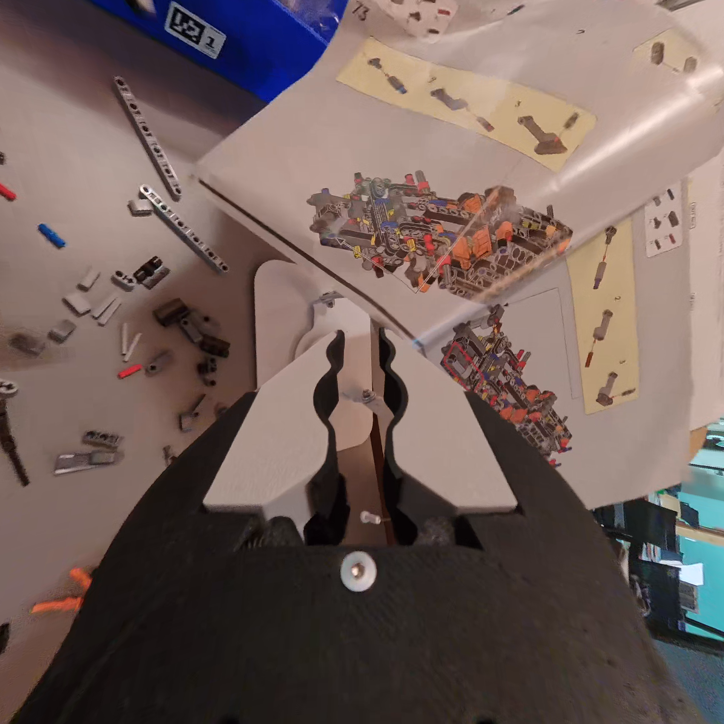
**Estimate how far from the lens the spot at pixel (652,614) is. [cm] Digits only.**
219.7

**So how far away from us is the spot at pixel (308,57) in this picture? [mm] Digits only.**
272

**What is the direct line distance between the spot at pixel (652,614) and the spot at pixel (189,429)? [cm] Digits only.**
345.0

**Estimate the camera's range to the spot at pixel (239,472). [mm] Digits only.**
69

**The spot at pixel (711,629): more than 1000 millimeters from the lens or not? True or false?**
true

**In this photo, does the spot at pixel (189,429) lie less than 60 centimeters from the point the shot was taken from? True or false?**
true

